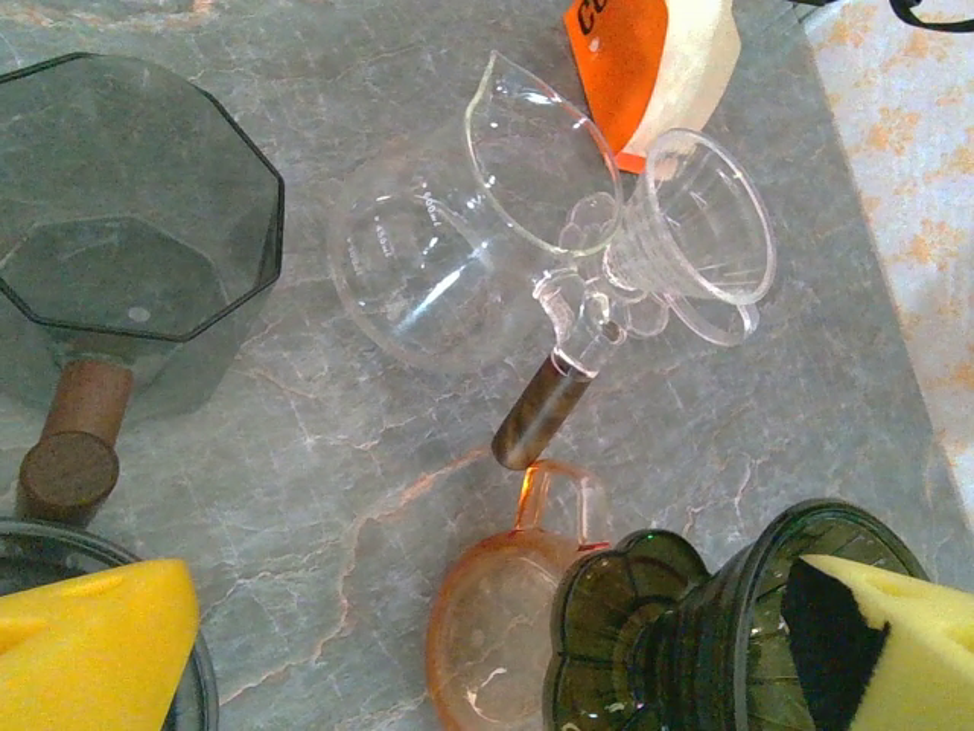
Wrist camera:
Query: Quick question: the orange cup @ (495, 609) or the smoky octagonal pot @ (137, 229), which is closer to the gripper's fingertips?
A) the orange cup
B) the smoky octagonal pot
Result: B
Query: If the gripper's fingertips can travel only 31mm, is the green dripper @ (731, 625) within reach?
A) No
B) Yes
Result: A
